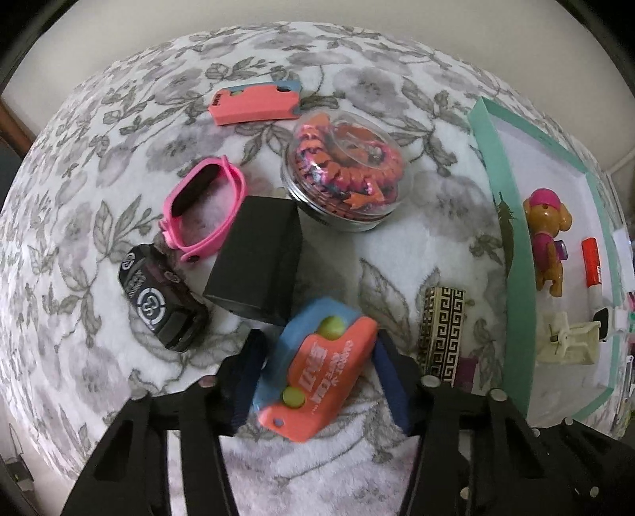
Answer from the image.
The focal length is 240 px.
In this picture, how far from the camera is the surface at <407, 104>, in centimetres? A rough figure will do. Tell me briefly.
In camera coordinates, the surface at <407, 104> has a depth of 17 cm.
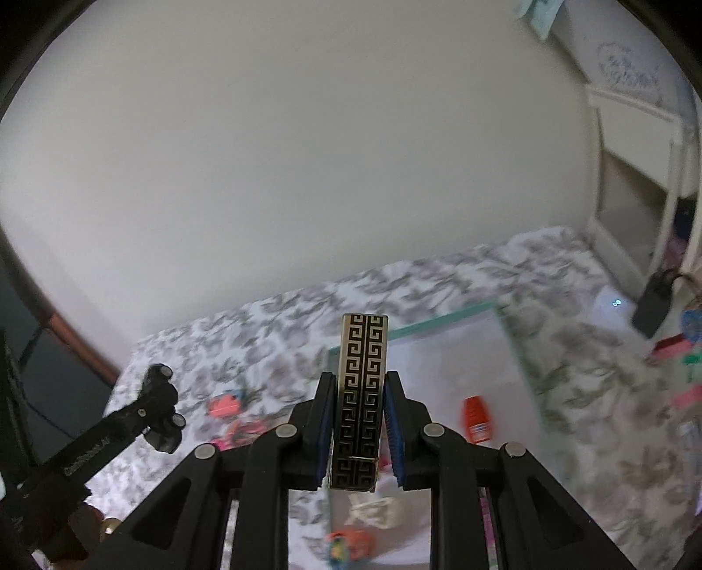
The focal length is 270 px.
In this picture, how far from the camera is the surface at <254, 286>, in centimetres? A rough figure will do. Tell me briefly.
In camera coordinates, the surface at <254, 286> has a depth of 58 cm.
